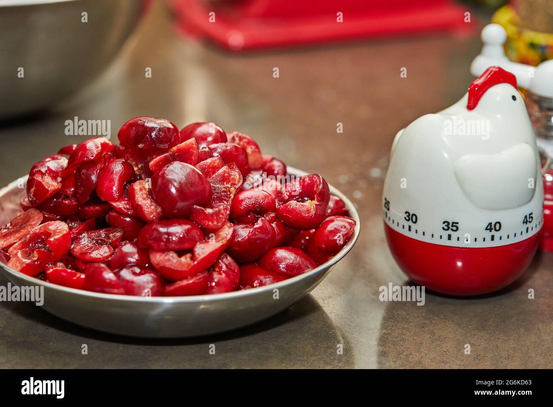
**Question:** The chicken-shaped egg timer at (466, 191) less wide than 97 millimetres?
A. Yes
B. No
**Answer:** A

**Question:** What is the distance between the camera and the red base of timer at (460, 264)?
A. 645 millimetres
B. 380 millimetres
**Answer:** B

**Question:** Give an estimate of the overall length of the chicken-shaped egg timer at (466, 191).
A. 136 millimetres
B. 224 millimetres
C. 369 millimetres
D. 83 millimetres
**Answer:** D

